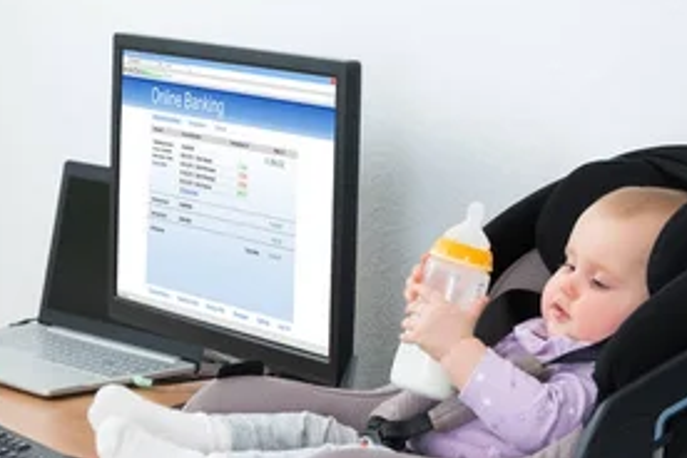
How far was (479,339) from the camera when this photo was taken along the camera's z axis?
1863 mm

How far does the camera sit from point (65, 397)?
8.17 ft

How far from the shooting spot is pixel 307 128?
2.25 m

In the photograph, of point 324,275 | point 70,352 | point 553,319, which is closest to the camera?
point 553,319

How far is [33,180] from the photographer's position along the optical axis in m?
3.21

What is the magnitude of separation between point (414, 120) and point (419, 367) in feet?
2.00

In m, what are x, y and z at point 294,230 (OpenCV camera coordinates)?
(-0.05, 0.00, 2.29)

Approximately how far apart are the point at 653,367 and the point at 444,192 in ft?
2.39

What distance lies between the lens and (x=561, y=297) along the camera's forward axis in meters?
1.78

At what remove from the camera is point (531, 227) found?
197 cm

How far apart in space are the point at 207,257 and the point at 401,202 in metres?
0.23

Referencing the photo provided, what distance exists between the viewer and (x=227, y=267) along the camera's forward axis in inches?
94.4

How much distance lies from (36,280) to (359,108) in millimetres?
1114

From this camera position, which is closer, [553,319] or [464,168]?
[553,319]

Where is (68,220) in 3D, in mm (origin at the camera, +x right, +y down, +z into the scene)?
(-354, -12, 2771)

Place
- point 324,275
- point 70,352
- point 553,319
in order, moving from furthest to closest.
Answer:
point 70,352 > point 324,275 > point 553,319

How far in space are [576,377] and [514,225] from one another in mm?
248

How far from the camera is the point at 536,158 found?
2.18 m

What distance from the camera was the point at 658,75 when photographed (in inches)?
79.6

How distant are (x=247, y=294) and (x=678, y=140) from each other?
0.57 metres

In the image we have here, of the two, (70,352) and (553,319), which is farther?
(70,352)

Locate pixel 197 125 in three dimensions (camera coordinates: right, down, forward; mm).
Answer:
(-162, -115, 2412)

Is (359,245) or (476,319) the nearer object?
(476,319)
